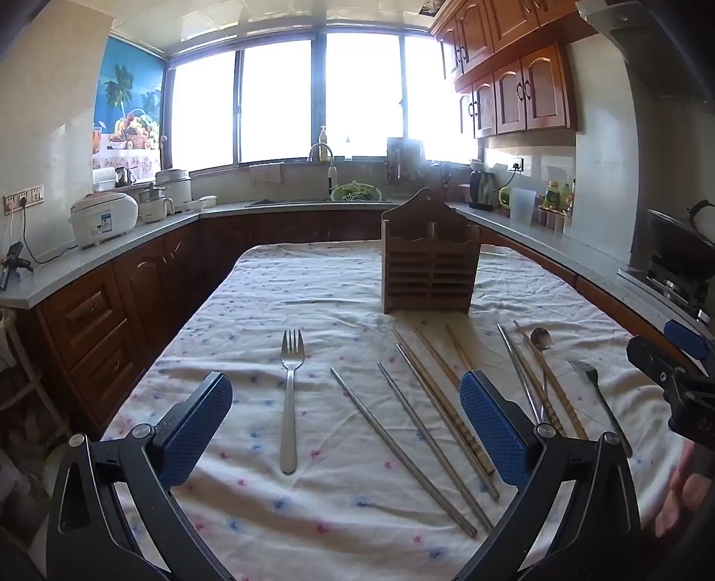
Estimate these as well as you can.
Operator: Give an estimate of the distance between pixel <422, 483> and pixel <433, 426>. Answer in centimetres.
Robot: 6.2 cm
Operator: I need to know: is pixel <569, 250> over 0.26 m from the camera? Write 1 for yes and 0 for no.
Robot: 1
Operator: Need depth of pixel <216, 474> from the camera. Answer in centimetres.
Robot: 16.4 cm
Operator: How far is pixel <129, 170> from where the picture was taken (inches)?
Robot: 49.4 in
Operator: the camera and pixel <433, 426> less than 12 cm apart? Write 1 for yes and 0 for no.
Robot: 0
